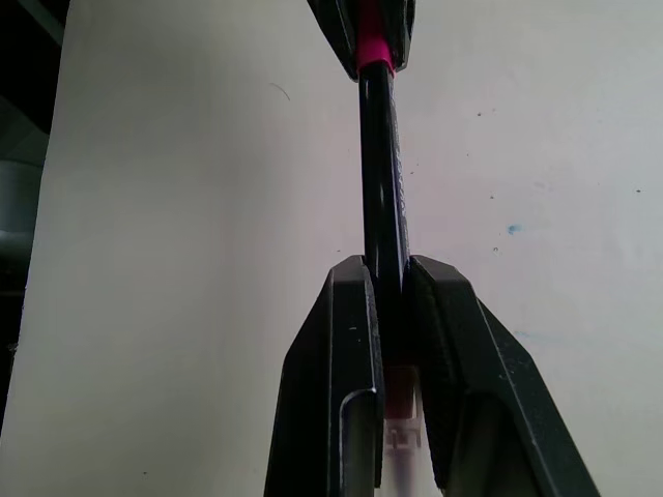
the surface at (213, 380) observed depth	13.9 cm
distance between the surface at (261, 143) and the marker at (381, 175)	9.8 cm
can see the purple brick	no
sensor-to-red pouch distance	not in the image
